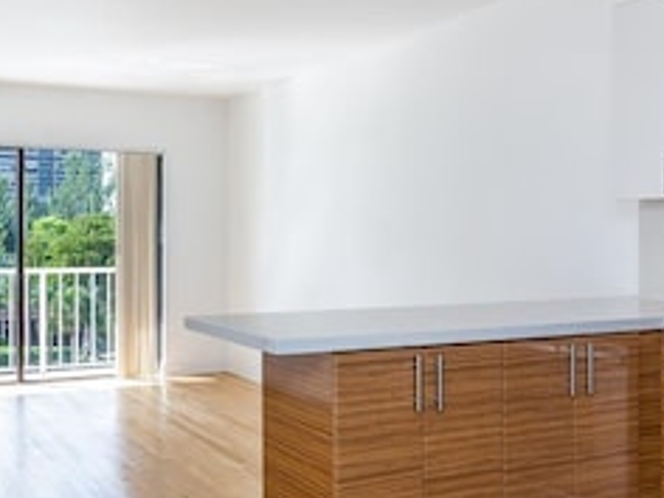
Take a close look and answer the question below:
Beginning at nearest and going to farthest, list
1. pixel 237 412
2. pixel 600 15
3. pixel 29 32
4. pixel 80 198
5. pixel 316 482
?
1. pixel 316 482
2. pixel 600 15
3. pixel 29 32
4. pixel 237 412
5. pixel 80 198

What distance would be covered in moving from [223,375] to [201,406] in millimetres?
1313

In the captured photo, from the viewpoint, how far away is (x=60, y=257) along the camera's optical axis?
7.01 m

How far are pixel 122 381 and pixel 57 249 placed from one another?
4.02 feet

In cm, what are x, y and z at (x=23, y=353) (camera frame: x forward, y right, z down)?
(679, -252, 85)

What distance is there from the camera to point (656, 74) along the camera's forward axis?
3359 mm

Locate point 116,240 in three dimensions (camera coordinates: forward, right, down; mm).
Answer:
(7135, -1840, -71)

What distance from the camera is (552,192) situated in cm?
426

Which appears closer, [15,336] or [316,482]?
[316,482]

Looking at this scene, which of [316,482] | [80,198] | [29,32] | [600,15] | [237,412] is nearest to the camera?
[316,482]

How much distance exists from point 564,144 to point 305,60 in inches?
92.6

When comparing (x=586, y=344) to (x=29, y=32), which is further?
(x=29, y=32)

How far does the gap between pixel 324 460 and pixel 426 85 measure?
10.8 feet

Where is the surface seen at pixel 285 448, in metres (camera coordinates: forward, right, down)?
(2.60, -0.15, 0.60)

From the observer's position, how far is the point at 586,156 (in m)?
4.07

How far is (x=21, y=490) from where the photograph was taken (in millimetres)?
3969

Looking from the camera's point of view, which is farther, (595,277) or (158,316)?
(158,316)

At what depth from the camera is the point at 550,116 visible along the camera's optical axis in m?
4.27

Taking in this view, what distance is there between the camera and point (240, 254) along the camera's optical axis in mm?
7355

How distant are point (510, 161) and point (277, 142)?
2.71 meters

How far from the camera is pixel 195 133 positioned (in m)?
7.37

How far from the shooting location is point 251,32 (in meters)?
5.08

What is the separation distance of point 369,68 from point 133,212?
99.3 inches
